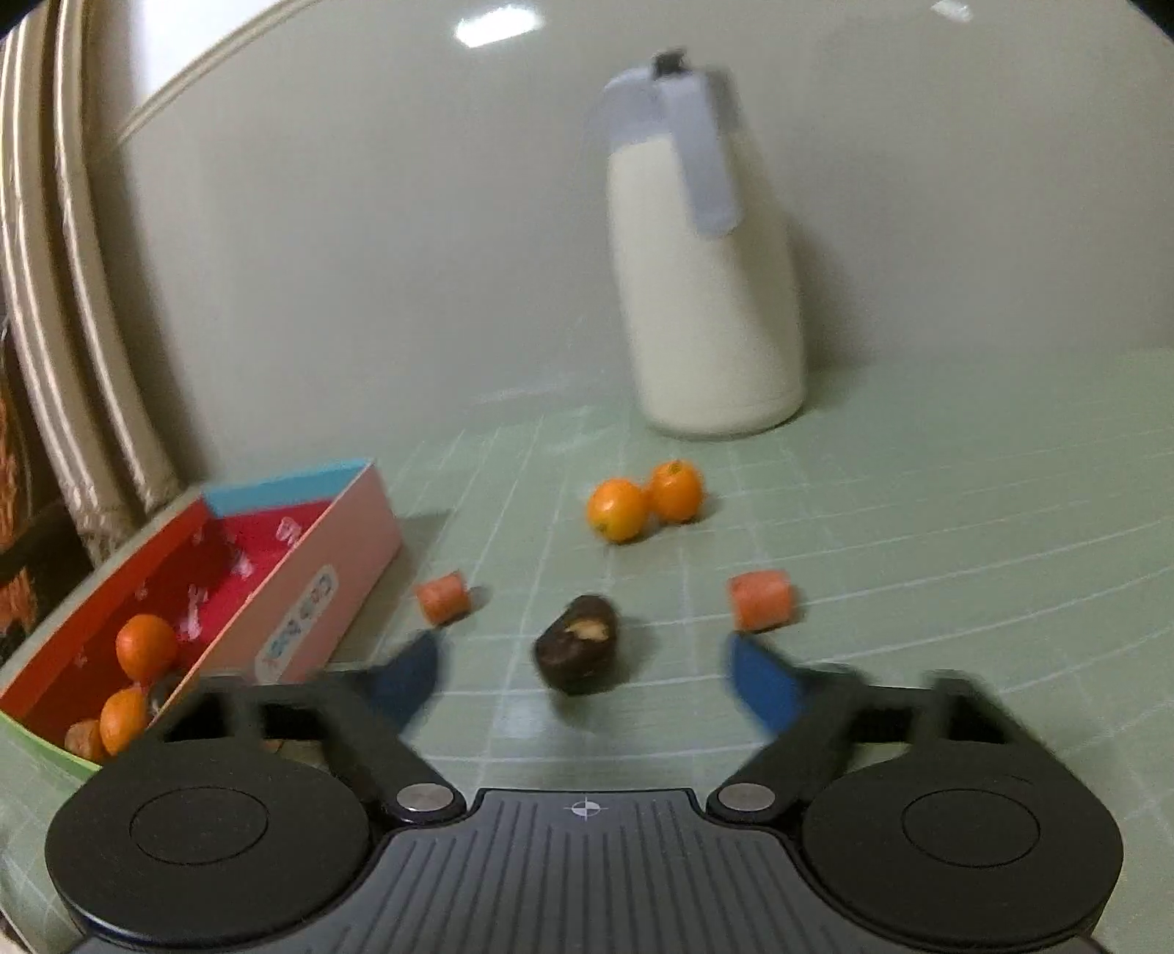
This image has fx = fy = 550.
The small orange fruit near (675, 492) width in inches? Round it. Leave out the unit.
1
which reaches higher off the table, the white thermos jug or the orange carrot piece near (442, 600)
white thermos jug
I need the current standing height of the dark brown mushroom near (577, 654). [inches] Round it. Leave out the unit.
1
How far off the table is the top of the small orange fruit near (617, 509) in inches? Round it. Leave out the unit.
1
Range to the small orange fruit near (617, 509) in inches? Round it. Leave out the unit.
11
